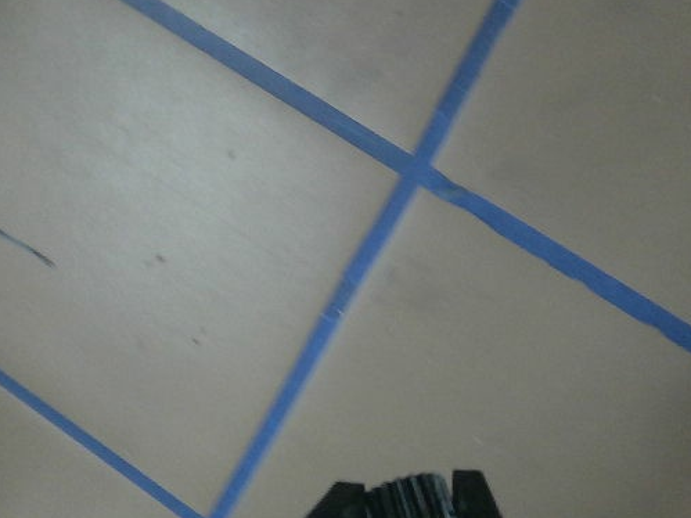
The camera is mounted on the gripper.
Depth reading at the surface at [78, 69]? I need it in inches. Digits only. 12.9
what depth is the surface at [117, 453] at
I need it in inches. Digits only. 14.9
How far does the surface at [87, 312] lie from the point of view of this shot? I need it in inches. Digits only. 14.2
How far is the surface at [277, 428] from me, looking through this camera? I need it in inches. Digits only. 13.5
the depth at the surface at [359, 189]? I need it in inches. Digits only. 11.8
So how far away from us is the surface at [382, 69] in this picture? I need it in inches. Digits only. 11.2
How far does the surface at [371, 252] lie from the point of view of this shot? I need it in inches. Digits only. 12.0
